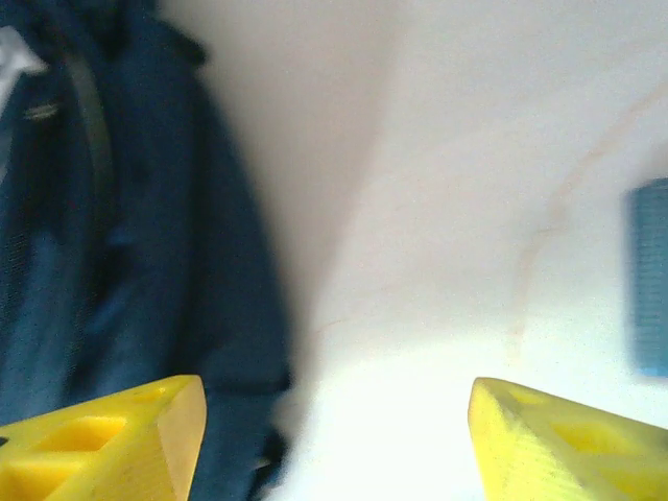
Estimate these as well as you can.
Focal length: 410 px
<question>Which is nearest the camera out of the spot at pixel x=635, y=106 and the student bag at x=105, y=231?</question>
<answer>spot at pixel x=635, y=106</answer>
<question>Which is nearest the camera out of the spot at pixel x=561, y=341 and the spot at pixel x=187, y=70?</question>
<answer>spot at pixel x=561, y=341</answer>
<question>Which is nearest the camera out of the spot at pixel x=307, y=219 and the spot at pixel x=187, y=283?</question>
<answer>spot at pixel x=187, y=283</answer>
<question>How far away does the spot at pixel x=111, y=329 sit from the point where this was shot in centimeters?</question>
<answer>18.7</answer>
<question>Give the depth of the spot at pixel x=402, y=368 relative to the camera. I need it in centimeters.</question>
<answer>21.4</answer>
